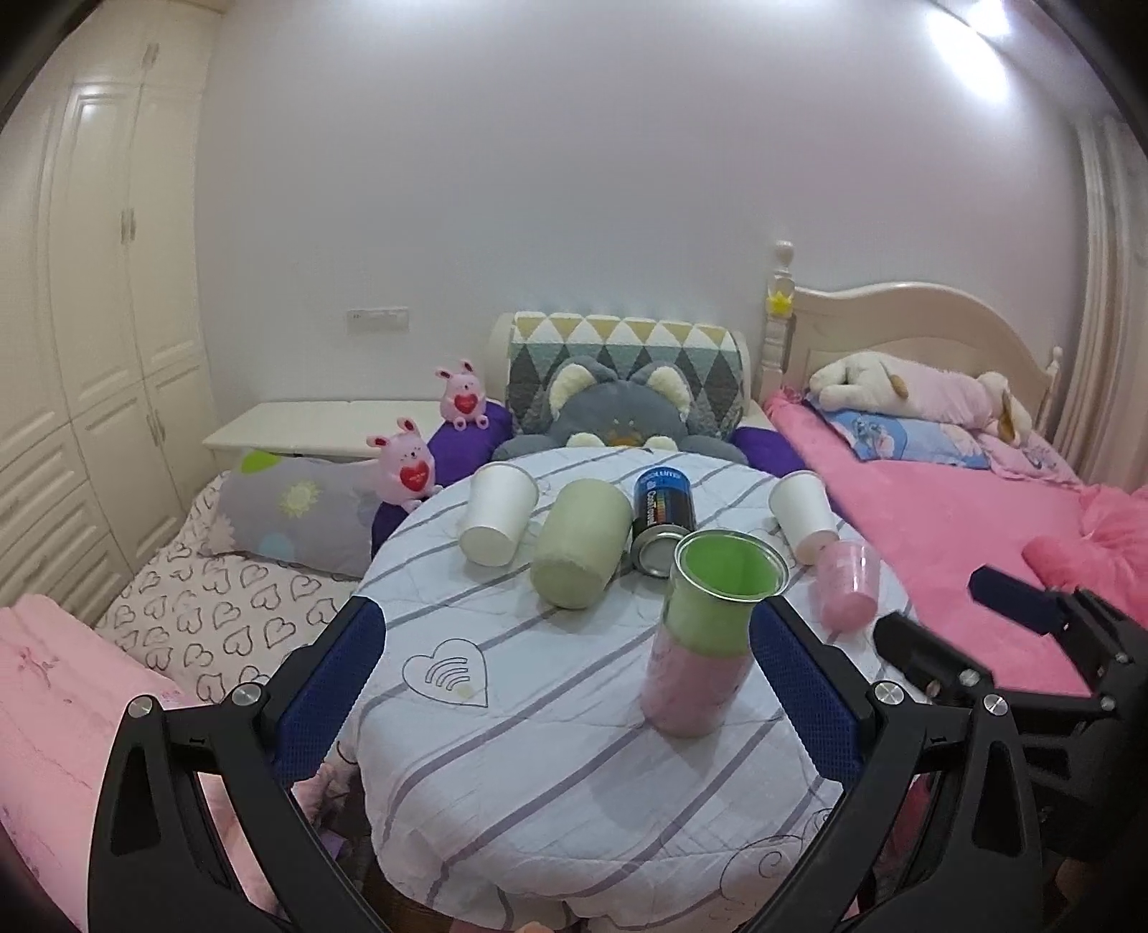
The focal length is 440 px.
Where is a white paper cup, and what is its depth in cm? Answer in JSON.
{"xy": [498, 522], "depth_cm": 38.6}
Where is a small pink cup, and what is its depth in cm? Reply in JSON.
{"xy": [849, 585], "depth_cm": 30.5}
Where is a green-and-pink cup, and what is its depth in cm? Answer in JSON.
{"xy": [707, 632], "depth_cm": 21.1}
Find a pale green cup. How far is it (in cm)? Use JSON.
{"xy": [583, 542], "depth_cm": 34.9}
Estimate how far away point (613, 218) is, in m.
1.125
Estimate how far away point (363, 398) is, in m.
1.484
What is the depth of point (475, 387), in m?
1.020
